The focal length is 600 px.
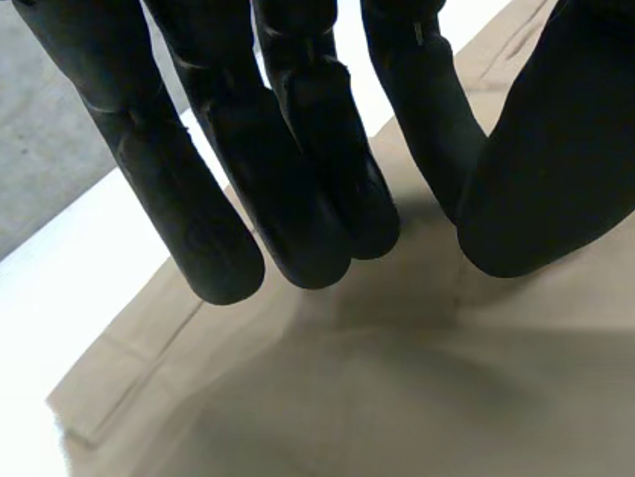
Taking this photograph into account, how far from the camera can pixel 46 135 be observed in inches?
21.86

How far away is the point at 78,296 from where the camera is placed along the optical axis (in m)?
0.350

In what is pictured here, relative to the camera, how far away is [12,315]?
0.382 m

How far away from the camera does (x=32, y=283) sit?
0.416 m

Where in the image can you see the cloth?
[532, 442]

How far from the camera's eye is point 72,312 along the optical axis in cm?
33.5

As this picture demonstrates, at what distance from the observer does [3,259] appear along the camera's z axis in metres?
0.514

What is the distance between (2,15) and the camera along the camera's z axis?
21.22 inches

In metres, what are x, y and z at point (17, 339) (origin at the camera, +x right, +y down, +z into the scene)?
(-0.165, 0.057, 0.342)

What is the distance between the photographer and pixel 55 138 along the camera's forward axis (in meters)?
0.560
